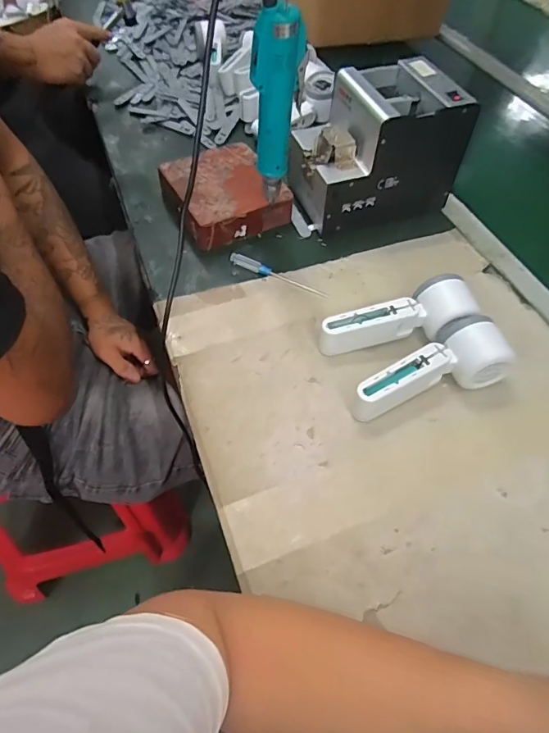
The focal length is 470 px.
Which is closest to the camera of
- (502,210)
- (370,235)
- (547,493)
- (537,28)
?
(547,493)

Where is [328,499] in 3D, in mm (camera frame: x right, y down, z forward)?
(47, 114, 398)

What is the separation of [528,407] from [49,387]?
0.46 metres

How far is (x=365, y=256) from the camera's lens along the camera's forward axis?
582mm

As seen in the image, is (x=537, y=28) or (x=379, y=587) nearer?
(x=379, y=587)

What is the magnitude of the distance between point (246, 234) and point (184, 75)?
0.45 meters

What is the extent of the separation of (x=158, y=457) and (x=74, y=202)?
53.3 centimetres

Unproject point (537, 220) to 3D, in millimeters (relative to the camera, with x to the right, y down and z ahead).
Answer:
(547, -304, 968)

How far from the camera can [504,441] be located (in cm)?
44.1

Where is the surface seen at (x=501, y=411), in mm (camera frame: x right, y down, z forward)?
(223, 44, 458)

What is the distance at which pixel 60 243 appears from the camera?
677 mm

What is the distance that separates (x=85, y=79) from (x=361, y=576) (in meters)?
0.86

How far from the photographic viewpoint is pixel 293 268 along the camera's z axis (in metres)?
0.56

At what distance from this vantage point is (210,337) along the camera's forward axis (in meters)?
0.51

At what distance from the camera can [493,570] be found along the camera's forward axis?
365 mm

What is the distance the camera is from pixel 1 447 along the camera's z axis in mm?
567

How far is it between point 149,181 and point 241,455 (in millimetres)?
438

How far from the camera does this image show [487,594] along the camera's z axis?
0.35m

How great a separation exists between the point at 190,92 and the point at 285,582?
78.2 centimetres

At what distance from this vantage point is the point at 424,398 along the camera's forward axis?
18.21 inches

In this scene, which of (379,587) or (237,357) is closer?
(379,587)

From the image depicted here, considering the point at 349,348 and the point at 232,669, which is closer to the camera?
the point at 232,669

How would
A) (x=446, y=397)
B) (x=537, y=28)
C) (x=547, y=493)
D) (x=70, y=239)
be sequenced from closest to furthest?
(x=547, y=493) < (x=446, y=397) < (x=70, y=239) < (x=537, y=28)
